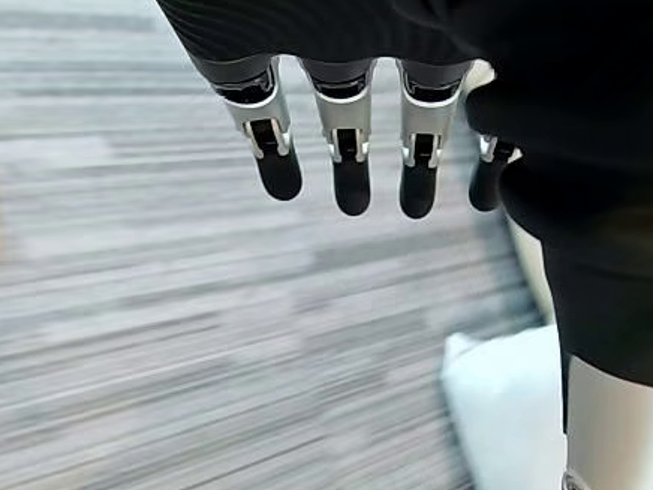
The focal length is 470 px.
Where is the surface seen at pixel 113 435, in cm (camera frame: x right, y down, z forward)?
(-23.1, 20.9, 52.1)

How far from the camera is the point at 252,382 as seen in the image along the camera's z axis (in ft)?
1.926

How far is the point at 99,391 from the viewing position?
534 mm

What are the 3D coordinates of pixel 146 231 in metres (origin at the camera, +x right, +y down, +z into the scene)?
(-0.221, -0.014, 0.619)

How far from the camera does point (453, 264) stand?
0.750m

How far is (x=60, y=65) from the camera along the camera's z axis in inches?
26.33

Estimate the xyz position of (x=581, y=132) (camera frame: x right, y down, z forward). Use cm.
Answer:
(2.7, -1.2, 4.9)

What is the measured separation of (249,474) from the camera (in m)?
0.543

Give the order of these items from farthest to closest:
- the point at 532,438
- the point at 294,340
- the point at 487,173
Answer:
1. the point at 294,340
2. the point at 532,438
3. the point at 487,173

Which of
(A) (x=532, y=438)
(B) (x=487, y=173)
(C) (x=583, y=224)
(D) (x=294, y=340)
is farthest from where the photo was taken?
(D) (x=294, y=340)

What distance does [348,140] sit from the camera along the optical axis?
17.0 centimetres

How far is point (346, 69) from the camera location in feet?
0.431

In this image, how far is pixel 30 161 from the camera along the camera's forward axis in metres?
0.610

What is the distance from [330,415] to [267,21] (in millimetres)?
576

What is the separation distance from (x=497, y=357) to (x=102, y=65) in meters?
0.646

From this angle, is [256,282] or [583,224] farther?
[256,282]

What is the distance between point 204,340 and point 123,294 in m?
0.106

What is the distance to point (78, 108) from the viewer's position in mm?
654

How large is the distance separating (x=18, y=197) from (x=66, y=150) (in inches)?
3.14

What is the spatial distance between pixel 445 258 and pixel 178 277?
0.403 metres

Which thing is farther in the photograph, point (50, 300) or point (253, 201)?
point (253, 201)

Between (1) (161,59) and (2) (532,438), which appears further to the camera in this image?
(1) (161,59)

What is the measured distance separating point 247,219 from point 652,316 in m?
0.637
